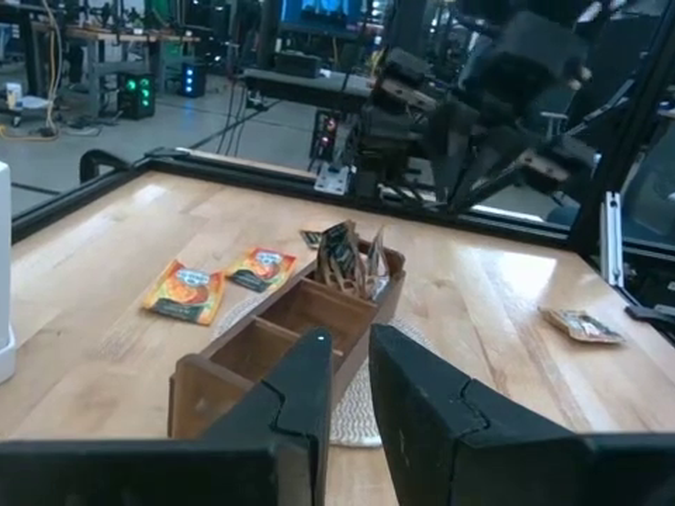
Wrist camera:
Of the point at <454, 253> and the point at <447, 391>, the one with the larger depth is the point at <454, 253>.
Of the two, the point at <528, 166> and the point at <108, 28>, the farther is the point at <108, 28>.
The point at <371, 415> appears at a camera distance of 13 inches.
The point at <47, 269> appears at a camera distance of 16 inches.
The point at <116, 120> has a depth from the camera of 145 inches.
The 3D distance between the point at <454, 253> and the point at <108, 28> comes to 142 inches.
